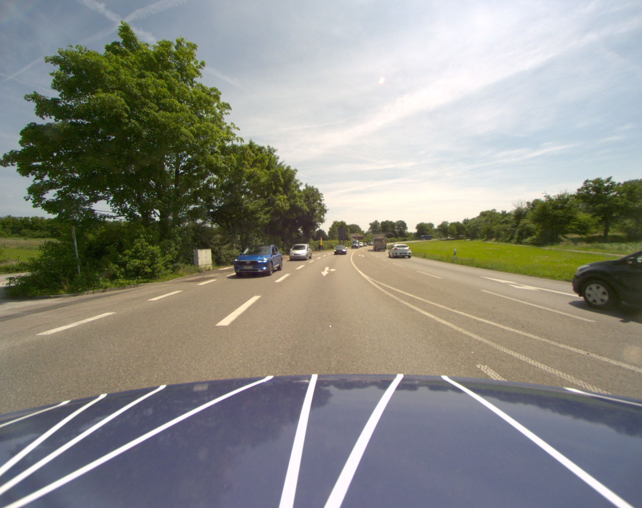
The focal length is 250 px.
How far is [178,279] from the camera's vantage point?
44.3 ft

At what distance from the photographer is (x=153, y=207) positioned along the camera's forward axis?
13.0 metres

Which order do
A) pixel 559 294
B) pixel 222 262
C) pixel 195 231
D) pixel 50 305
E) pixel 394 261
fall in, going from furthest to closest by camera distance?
pixel 394 261, pixel 222 262, pixel 195 231, pixel 50 305, pixel 559 294

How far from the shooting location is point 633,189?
5820 centimetres

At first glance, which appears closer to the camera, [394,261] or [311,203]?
[394,261]

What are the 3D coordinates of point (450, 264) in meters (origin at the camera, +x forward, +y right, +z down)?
(18.57, 9.40, 0.74)

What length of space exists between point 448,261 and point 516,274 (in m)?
7.55

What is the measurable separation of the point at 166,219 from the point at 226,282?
7.61m

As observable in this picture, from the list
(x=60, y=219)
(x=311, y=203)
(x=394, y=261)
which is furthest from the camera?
(x=311, y=203)

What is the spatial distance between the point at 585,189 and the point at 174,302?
309 feet

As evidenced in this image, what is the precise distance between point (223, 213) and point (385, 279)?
46.4ft

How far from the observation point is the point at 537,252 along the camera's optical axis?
94.8ft

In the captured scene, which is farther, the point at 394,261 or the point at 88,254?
the point at 394,261

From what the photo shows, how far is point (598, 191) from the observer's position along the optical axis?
205ft

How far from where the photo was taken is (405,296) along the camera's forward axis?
7.82m

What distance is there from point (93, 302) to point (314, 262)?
17216 mm

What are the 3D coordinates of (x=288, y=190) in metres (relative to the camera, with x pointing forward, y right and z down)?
(31.75, -4.12, -8.01)

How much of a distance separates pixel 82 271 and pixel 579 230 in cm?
6432

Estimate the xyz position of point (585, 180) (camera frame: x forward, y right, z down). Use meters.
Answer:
(64.04, 65.75, -18.44)

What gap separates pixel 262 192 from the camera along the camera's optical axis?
25.8 metres

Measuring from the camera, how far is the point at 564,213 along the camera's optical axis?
43.2m

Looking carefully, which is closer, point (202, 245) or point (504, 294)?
point (504, 294)

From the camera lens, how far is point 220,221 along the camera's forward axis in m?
20.5
